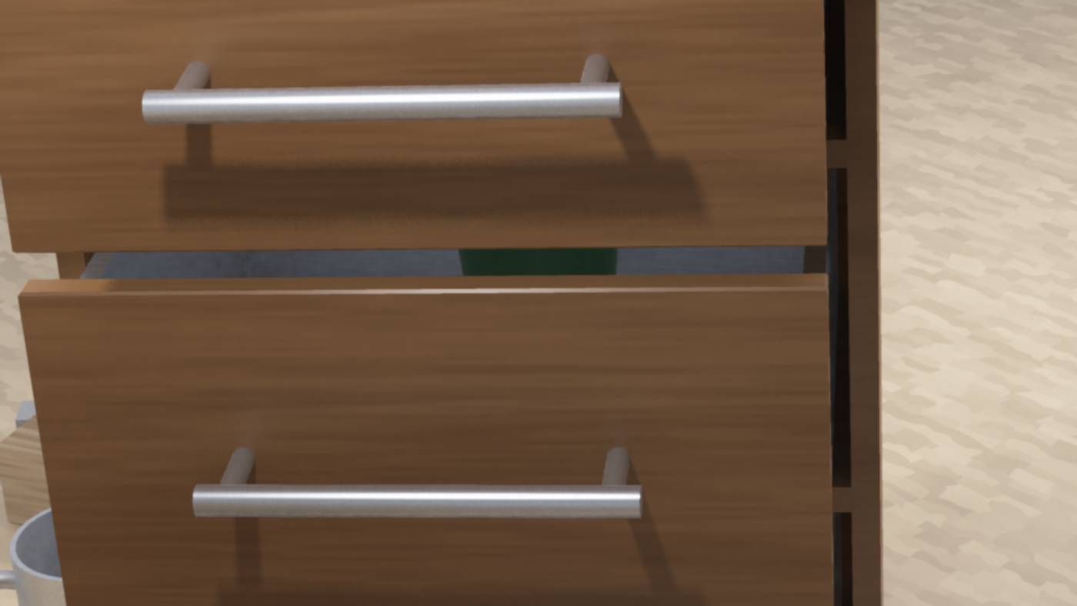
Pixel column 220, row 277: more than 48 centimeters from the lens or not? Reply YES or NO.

YES

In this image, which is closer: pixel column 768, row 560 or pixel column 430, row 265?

Pixel column 768, row 560

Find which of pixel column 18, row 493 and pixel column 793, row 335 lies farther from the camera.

Pixel column 18, row 493

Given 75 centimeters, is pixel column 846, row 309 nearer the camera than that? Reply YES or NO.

NO

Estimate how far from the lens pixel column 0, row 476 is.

~165.3 centimeters

